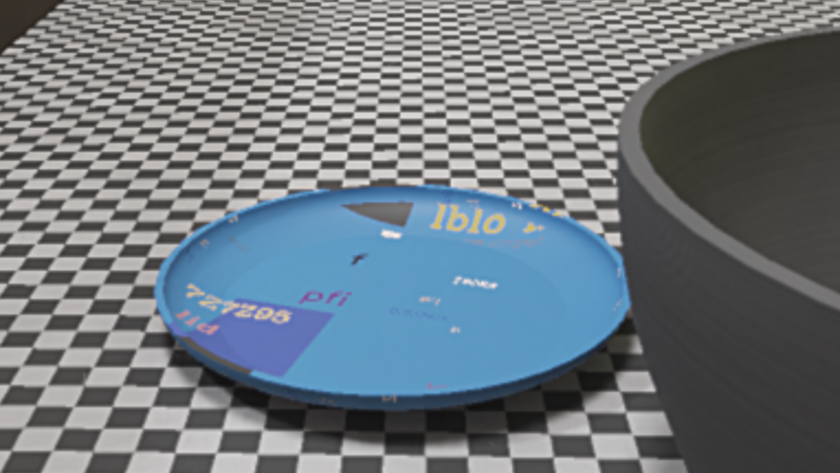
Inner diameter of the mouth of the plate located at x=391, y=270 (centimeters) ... 15
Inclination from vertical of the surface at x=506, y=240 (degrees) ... 69
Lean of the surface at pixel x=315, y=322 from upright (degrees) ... 90
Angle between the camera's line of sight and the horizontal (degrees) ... 24
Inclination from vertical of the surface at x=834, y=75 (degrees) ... 6
